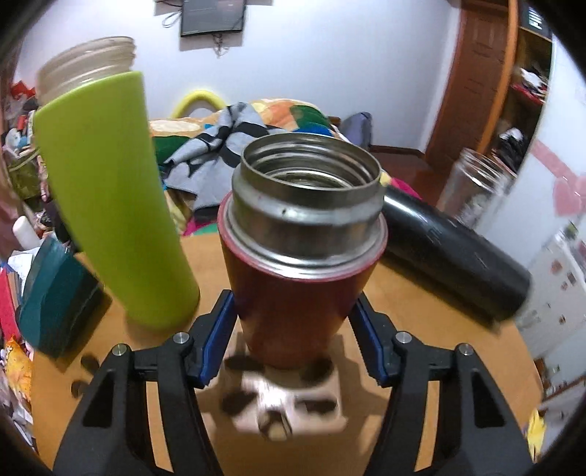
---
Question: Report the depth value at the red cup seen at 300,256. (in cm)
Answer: 6.5

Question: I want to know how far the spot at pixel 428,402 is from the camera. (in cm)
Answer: 10.9

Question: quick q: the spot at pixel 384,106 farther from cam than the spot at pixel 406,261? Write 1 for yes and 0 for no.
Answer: 1

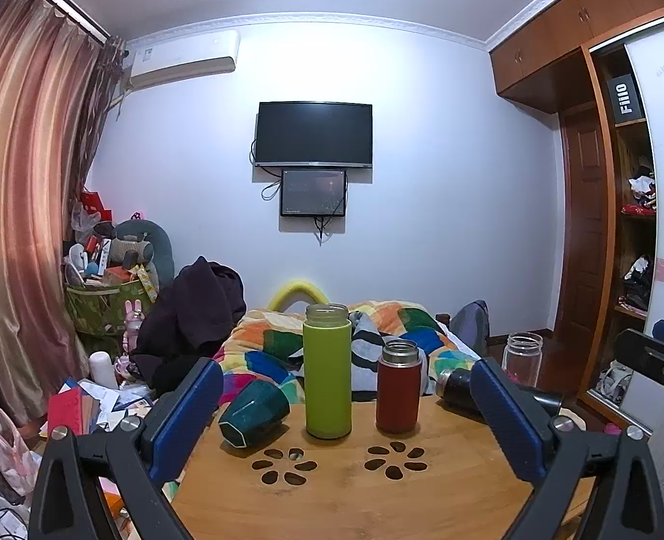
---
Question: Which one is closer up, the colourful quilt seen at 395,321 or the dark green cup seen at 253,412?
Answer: dark green cup

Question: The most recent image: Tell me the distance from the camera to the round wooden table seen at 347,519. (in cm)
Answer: 21.2

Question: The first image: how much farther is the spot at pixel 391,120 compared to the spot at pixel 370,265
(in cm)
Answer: 170.3

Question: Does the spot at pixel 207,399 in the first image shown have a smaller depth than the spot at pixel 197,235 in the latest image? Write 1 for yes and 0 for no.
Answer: 1

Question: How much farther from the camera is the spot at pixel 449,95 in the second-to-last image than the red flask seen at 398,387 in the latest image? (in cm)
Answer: 111.4

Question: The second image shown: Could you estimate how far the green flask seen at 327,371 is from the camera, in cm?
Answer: 35.3

